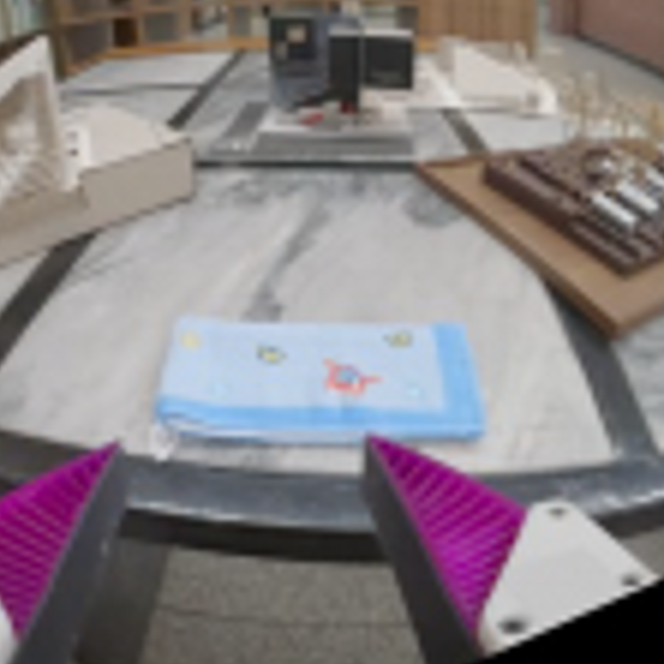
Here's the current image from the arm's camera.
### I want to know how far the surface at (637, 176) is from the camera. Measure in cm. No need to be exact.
69 cm.

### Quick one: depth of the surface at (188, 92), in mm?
1222 mm.

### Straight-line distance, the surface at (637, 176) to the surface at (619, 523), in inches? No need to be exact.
22 in.

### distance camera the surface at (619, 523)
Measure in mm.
336 mm.

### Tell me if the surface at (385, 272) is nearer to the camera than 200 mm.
Nope.

